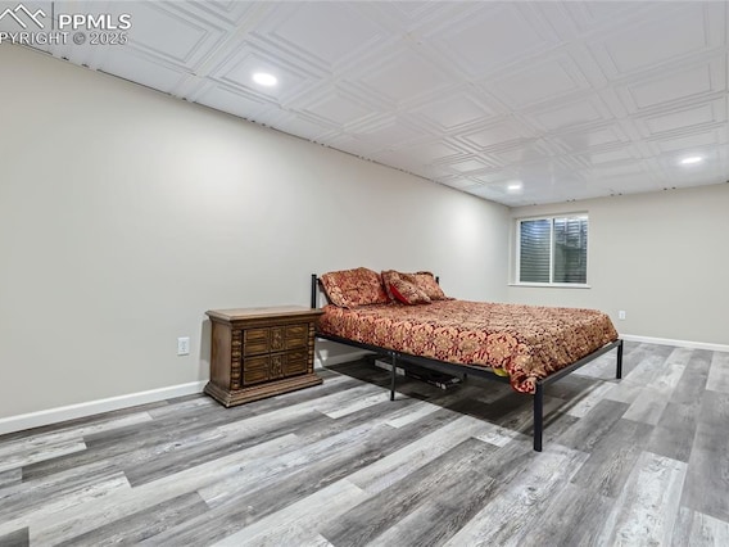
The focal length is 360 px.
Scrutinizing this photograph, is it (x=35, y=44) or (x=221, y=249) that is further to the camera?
(x=221, y=249)

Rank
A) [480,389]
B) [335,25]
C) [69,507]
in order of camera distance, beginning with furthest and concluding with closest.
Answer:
[480,389]
[335,25]
[69,507]

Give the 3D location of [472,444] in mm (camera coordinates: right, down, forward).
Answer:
(650, 1021, 2131)

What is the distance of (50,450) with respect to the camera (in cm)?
209

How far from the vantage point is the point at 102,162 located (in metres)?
2.59

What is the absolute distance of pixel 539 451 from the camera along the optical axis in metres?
2.04

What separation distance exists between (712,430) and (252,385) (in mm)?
3213

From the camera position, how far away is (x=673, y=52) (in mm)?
2001

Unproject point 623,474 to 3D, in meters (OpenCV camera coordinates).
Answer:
(1.33, 1.03, 1.80)

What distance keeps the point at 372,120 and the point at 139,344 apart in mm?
2569

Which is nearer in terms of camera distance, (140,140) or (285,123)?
(140,140)

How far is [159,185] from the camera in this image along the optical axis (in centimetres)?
282

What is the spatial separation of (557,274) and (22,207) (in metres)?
6.91

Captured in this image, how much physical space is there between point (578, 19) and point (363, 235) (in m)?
2.85

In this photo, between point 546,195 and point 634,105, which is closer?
point 634,105

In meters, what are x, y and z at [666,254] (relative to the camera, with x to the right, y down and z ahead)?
(4.39, -0.27, 5.06)

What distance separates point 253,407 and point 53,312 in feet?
4.65

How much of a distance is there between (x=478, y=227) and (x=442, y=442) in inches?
178

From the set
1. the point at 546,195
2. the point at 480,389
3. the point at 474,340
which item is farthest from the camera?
the point at 546,195

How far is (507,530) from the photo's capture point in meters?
1.42

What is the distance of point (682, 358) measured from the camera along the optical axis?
4.15 meters

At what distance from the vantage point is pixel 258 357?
289 centimetres

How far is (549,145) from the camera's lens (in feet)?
11.7
